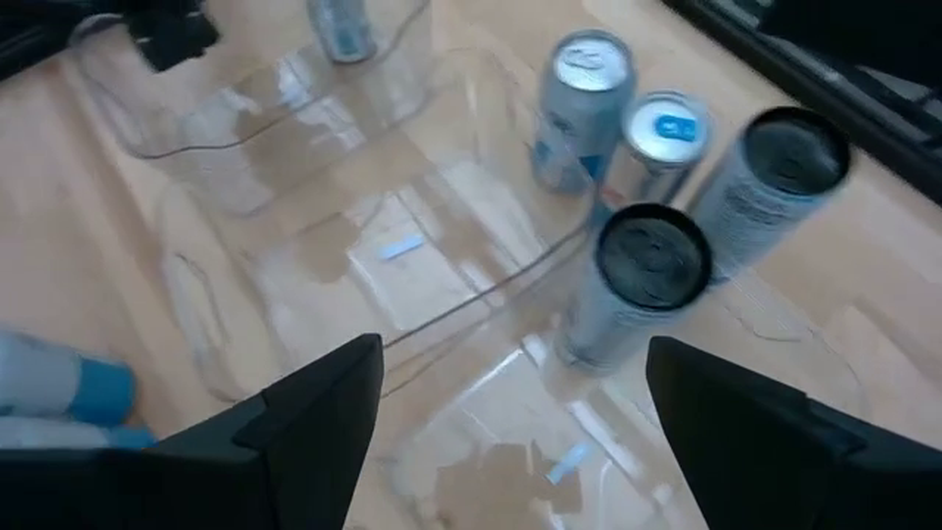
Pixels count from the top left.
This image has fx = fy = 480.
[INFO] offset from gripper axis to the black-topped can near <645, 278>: 6.8 centimeters right; 2.5 centimeters down
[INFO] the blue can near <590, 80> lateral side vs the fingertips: right
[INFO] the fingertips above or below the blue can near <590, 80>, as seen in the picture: below
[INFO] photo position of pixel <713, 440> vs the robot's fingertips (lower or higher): lower
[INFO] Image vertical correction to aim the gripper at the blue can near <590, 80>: up
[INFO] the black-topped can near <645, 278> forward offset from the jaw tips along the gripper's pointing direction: 10.6 centimeters
